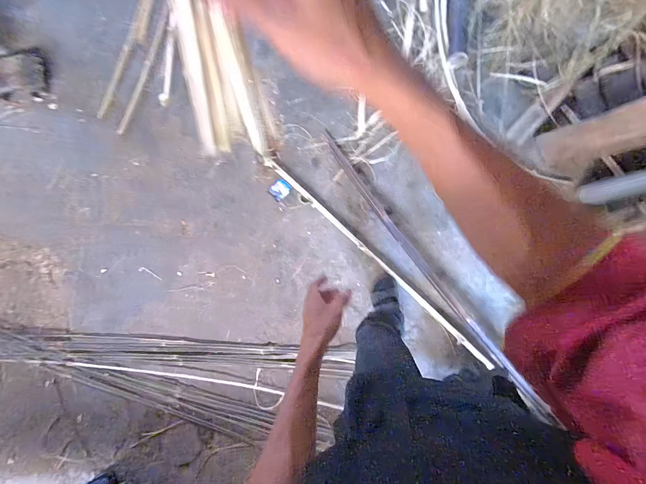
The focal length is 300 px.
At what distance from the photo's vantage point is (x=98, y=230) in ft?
4.417

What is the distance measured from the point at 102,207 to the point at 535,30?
5.834ft

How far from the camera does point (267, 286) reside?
47.91 inches

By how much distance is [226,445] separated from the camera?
1.308m

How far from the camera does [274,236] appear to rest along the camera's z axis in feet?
3.995

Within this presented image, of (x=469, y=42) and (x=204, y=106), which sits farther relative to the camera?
(x=469, y=42)

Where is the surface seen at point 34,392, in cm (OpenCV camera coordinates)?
(-132.4, 69.0, 137.2)

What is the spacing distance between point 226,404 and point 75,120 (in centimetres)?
147.3

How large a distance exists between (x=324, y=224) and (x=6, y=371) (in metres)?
1.627

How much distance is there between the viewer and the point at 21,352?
1.357 metres

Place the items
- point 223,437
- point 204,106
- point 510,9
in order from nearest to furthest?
point 204,106, point 510,9, point 223,437

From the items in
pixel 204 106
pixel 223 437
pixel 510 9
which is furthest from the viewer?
pixel 223 437

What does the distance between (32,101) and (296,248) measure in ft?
4.489

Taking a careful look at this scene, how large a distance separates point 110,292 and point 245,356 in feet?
2.250

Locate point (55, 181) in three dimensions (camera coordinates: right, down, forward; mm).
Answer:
(-1182, -266, 1322)

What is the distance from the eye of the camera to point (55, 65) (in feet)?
4.366

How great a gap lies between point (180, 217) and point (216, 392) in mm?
775

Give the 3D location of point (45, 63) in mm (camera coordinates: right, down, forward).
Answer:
(-1228, -791, 1326)

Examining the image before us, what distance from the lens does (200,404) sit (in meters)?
1.287

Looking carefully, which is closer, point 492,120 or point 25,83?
point 492,120

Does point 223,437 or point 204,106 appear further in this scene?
point 223,437

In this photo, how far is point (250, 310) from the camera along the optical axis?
4.014 ft

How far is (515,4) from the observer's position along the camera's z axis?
97.2cm
